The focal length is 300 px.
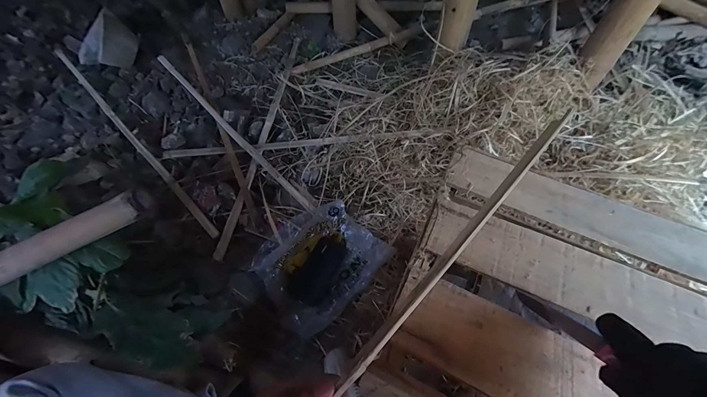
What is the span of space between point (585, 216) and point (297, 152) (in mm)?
749

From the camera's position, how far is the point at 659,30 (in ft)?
3.918

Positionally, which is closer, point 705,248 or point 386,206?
point 705,248

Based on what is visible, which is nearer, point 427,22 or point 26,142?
point 26,142

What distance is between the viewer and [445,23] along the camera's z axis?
0.915 metres

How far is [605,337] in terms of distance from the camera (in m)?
0.285

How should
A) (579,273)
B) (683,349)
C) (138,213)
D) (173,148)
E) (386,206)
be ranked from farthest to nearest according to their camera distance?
(173,148), (386,206), (138,213), (579,273), (683,349)

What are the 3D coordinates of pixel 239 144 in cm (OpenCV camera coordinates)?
(-36.3, -17.4, 95.6)

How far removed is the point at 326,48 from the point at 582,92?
37.00 inches

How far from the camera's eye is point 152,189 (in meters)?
0.861

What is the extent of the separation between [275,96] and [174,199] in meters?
0.485

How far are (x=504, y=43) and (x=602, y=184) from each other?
0.690 metres

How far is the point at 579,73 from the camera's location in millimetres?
901

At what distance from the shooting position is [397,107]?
97.7 centimetres

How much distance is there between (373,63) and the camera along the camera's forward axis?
1210 mm

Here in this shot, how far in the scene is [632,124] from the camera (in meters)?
0.841

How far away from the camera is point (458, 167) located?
18.21 inches

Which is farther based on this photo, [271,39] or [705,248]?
[271,39]

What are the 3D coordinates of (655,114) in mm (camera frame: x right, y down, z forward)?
(867, -243, 861)

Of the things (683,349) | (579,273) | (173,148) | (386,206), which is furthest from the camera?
(173,148)

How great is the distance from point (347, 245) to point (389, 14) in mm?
1050

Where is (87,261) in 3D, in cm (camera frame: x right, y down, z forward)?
(-47.9, 11.4, 54.0)

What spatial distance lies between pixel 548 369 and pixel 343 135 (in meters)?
0.786
